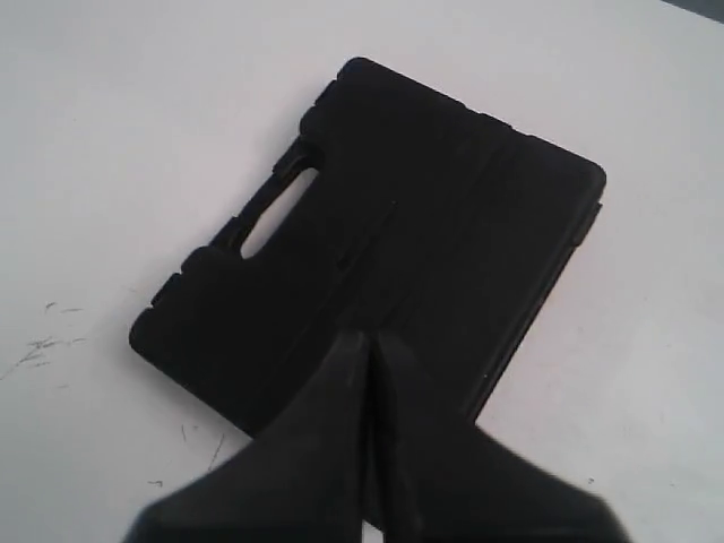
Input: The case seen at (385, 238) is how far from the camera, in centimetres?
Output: Roughly 36.6 centimetres.
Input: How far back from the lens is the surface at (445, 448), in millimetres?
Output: Roughly 71 millimetres.
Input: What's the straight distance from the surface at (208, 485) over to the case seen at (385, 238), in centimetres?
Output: Roughly 30.8 centimetres.
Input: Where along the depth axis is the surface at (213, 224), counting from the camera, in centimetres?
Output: Roughly 44.3 centimetres.
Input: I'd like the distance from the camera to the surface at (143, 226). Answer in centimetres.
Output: Roughly 44.7 centimetres.
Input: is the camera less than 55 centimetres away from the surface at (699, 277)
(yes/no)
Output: Yes.
